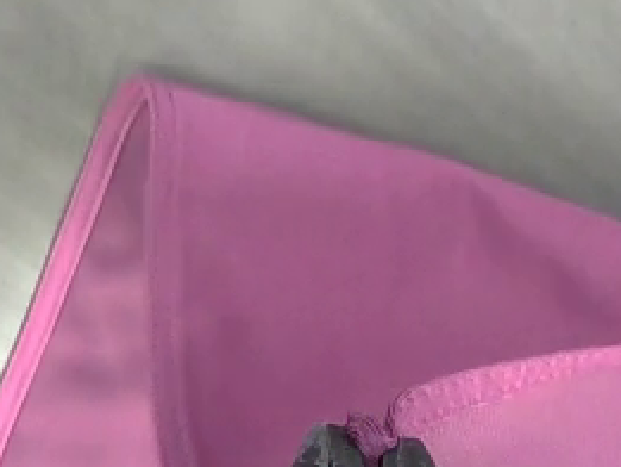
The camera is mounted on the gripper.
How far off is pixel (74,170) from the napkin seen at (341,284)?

7.7 centimetres.

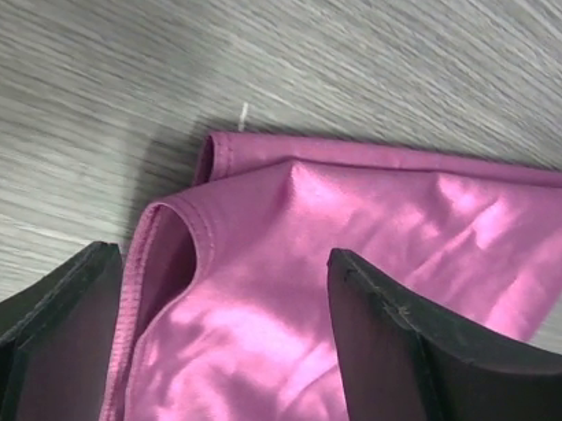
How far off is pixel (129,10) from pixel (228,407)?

19.6 centimetres.

